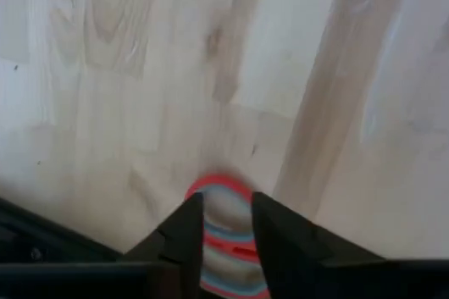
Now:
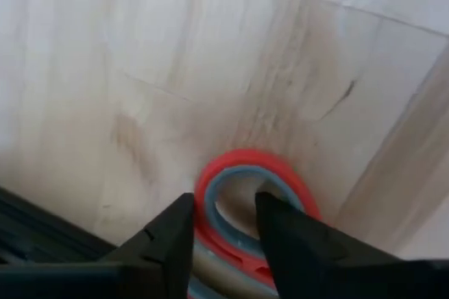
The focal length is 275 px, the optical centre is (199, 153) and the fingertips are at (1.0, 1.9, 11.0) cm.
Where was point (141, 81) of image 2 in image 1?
[143, 151]
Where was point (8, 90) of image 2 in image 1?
[63, 161]
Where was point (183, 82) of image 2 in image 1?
[166, 147]
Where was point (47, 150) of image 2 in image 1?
[88, 196]
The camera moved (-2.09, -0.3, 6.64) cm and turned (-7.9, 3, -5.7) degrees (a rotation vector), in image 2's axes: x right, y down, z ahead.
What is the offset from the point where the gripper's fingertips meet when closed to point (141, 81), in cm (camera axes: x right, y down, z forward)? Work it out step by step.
Same point in image 1: (143, 151)
Lens distortion: small
Without the rotation = (143, 151) rotated by (7.9, -3, 5.7) degrees = (129, 106)
Shift in y = 106 - 81 = 25 px
Pixels from centre = 106 - 153 = -47 px
Depth = (focal length * move down - pixels from centre * move ahead) / shift = (275 * (-0.3) - (-47) * 6.64) / 25 = (-82.5 - (-312.08)) / 25 = 229.58 / 25 = 9.2 cm
Right of the camera = (x - centre x) * depth / focal length = (141 - 199) * 9.2 / 275 = -1.9 cm
Down from the camera = (y - centre y) * depth / focal length = (81 - 153) * 9.2 / 275 = -2.4 cm
From the fingertips = (right, down, depth) - fingertips = (-1.9, -2.4, 9.2) - (1.0, 1.9, 11.0) = (-2.9, -4.3, -1.8) cm
Is that point where the fingertips would close? no
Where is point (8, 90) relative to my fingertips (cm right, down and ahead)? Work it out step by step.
Same point in image 1: (63, 161)
Lens distortion: small
Without the rotation = (63, 161) rotated by (7.9, -3, 5.7) degrees = (45, 108)
Shift in x = 45 - 8 = 37 px
Pixels from centre = 45 - 199 = -154 px
Depth = (focal length * move right - pixels from centre * move ahead) / shift = (275 * (-2.09) - (-154) * 6.64) / 37 = (-574.75 - (-1022.56)) / 37 = 447.81 / 37 = 12.1 cm
Right of the camera: about -8.6 cm
Down from the camera: about -2.8 cm
From the fingertips = (right, down, depth) - fingertips = (-8.6, -2.8, 12.1) - (1.0, 1.9, 11.0) = (-9.6, -4.7, 1.1) cm
Is that point where the fingertips would close? no
